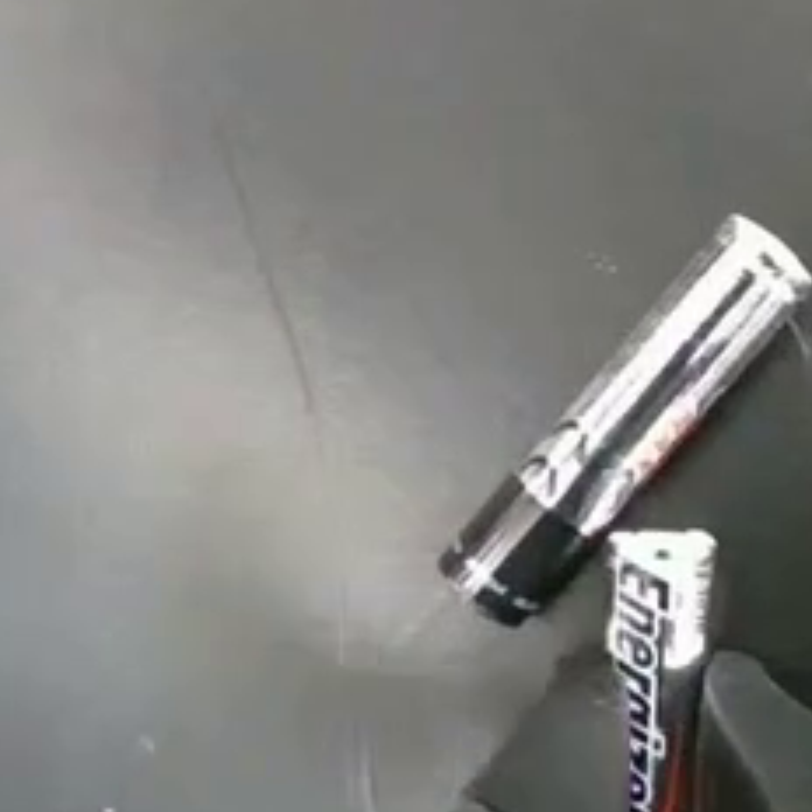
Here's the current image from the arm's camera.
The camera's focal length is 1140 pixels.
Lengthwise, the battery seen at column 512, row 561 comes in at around four centimetres.
